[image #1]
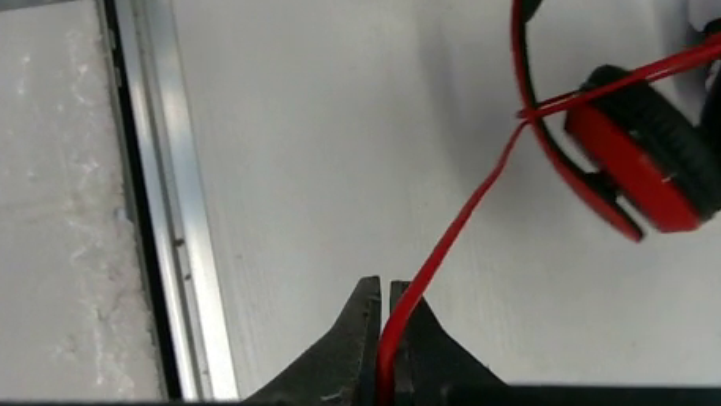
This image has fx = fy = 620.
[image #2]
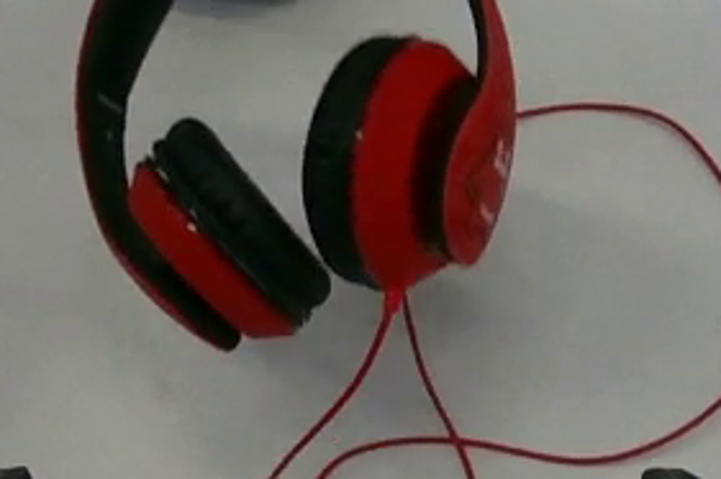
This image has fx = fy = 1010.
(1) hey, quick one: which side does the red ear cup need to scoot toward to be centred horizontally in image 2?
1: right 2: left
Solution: 1: right
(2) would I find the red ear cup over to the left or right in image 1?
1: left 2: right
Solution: 2: right
